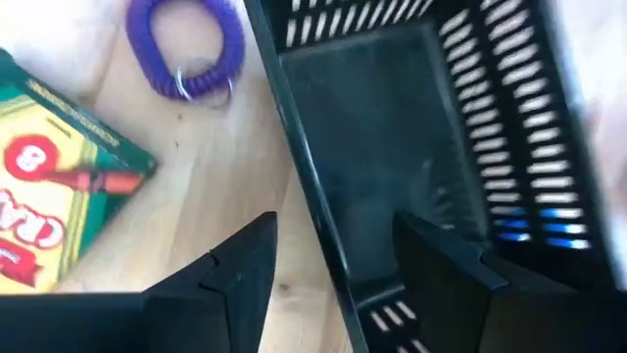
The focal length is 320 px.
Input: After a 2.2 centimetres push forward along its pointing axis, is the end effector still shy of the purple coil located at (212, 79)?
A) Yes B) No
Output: A
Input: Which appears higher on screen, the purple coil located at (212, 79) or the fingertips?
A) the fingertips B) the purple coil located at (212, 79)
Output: B
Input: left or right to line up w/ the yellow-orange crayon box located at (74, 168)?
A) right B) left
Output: B
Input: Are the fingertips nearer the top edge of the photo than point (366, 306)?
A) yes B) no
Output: A
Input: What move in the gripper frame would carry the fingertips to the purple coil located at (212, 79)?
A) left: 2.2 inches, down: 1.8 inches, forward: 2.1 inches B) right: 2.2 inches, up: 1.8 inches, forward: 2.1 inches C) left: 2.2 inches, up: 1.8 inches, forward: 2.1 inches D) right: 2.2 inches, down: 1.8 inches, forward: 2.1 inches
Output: C
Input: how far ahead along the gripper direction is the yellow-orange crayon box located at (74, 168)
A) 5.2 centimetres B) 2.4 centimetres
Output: B
